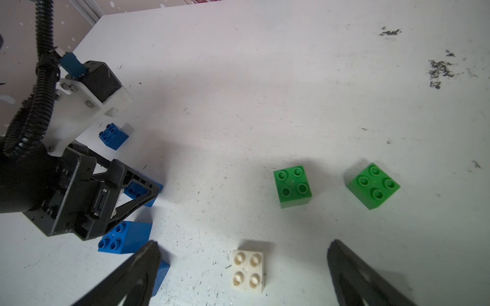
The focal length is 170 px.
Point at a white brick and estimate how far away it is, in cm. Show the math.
Pixel: (247, 270)
Endpoints: (231, 270), (264, 271)
Apparent size = √((264 - 231)² + (271 - 270)²) = 33 px
Physical size ≈ 3.2 cm
Depth = focal length × physical size / apparent size = 170 × 3.2 / 33 = 16.5 cm
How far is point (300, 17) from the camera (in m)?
0.337
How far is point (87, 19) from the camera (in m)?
0.573
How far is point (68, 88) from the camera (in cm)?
16.8
